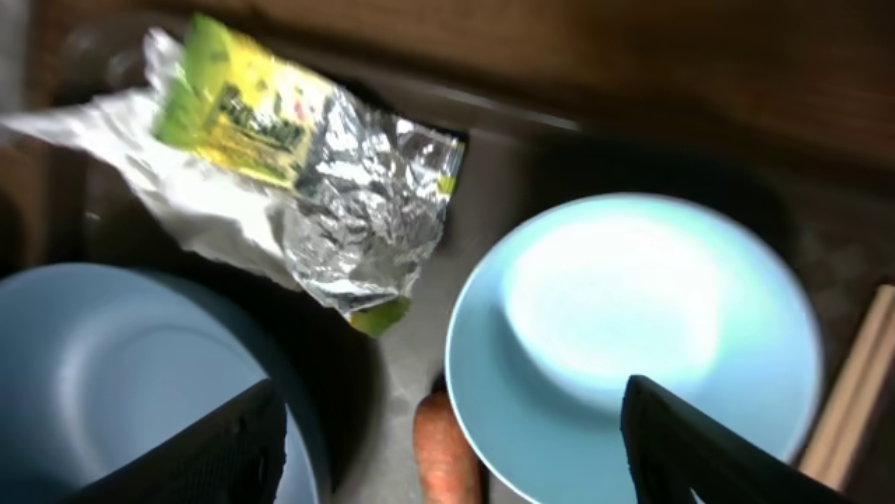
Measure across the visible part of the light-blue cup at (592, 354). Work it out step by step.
True span ≈ 12.3 cm
Opposite edges: (448, 393), (806, 298)
Span in the image = sqrt((806 - 448)^2 + (393 - 298)^2) = 370 px
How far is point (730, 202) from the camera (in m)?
0.183
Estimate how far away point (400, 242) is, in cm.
19.9
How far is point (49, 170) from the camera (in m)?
0.234
